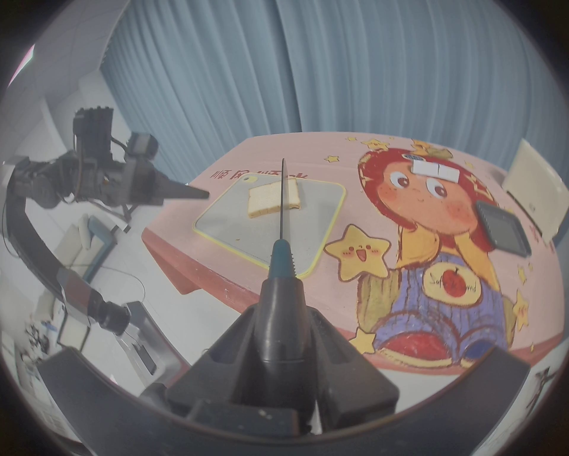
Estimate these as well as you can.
Input: Depth of pixel (x=159, y=299) from the viewer, in inches?
Output: 42.9
Input: If you measured from the camera, how much farther would pixel (x=260, y=133) be than pixel (x=300, y=352), in inches?
Output: 42.0
Input: Measured from the camera, is pixel (x=259, y=95) farther than pixel (x=277, y=317)?
Output: Yes.
Input: Order pixel (x=325, y=206) and pixel (x=361, y=280) by distance to the camera: which is closest?
Output: pixel (x=361, y=280)
Input: Say how far pixel (x=325, y=206) is from pixel (x=260, y=133). (Unit: inches)
Output: 45.9
